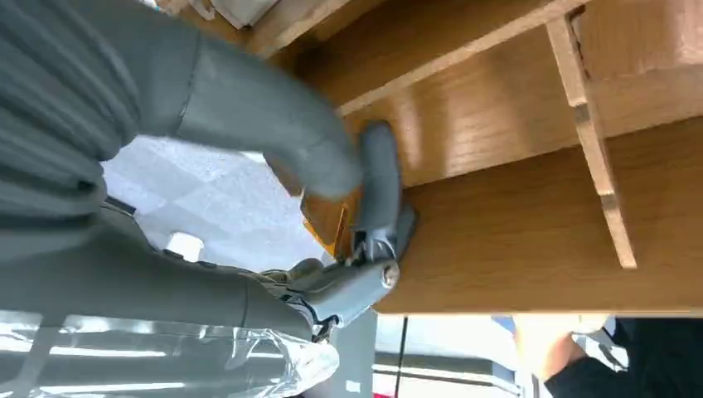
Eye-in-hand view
Q: What's the distance from my viewpoint to the pale sheet seen at <208, 206> (feet)? Leave out the unit.
A: 7.7
Q: Give an estimate of the distance between the pale sheet seen at <208, 206> and point <298, 255>. Use feet. Leave out the unit.
A: 2.6
Q: Point <493, 379> is how far from the camera (feet)? Leave out the unit.
A: 15.2
Q: Quick one: point <298, 255> or point <185, 190>, which is farther out from the camera?
A: point <298, 255>
Q: what is distance of point <205, 234> to the camera
Use feet. Leave out the unit.
A: 9.1
Q: Tell me how far it is between point <176, 182> and point <205, 234>. Use feet. Leave out the unit.
A: 2.5
Q: Which has the larger distance to the camera, point <510, 373> or point <137, 162>?
A: point <510, 373>
